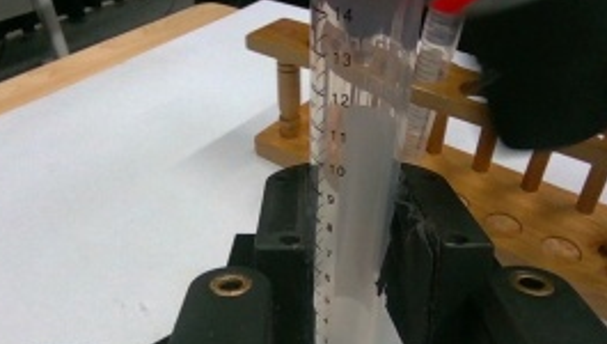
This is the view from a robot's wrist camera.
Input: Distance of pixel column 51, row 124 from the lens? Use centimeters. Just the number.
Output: 37.8
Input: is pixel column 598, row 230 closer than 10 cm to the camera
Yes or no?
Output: no
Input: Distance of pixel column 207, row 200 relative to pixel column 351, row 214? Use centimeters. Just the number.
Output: 23.8
